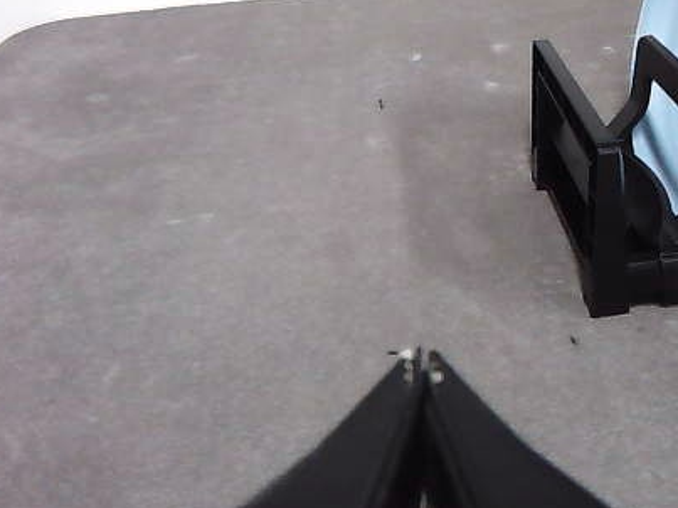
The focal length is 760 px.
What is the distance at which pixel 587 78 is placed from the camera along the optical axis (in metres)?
0.487

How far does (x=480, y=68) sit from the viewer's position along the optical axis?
1.729ft

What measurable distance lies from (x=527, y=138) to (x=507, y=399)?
204 millimetres

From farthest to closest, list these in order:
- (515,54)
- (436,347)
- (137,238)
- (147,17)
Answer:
(147,17), (515,54), (137,238), (436,347)

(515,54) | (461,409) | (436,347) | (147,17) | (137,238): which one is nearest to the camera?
(461,409)

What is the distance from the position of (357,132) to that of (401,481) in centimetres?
38.5

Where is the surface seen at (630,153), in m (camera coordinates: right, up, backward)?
(0.142, 0.049, -0.361)

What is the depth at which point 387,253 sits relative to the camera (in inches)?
14.32

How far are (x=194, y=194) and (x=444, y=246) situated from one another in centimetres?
15.3

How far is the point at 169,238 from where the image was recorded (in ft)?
1.321

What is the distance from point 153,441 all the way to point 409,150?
227mm

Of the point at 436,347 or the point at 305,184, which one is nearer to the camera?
the point at 436,347

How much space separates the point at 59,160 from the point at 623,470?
0.385 metres

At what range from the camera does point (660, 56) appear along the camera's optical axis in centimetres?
33.5

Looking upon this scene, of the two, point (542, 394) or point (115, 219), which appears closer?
point (542, 394)

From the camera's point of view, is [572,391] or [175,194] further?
[175,194]

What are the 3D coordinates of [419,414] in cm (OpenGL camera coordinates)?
(1.2, -2.3, -11.0)

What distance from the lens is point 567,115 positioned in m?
0.311

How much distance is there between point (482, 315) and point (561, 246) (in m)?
0.060

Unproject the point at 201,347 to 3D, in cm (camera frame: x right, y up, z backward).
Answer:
(-5.7, -3.9, -32.9)

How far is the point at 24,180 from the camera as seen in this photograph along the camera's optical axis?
47.8 centimetres

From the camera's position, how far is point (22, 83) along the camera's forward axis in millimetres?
624

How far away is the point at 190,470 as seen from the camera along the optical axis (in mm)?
278
